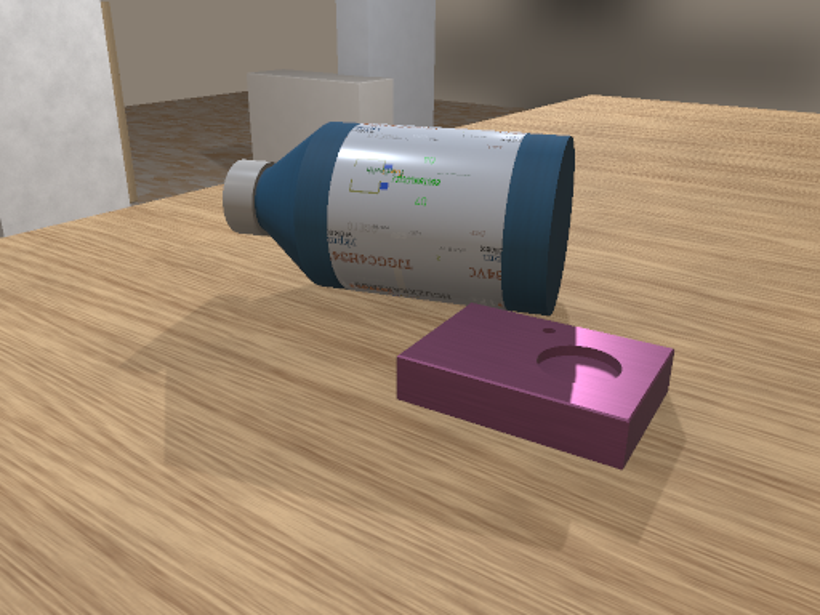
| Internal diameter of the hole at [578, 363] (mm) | 23 |
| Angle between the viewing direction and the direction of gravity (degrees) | 67 |
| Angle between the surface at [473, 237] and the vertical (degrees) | 6 |
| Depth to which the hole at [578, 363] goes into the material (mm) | 3 |
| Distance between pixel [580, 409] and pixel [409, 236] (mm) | 92 |
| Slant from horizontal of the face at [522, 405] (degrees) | 90 |
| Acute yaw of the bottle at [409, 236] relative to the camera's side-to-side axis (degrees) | 18 |
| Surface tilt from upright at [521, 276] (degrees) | 16 |
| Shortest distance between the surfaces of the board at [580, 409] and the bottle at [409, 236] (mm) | 9 |
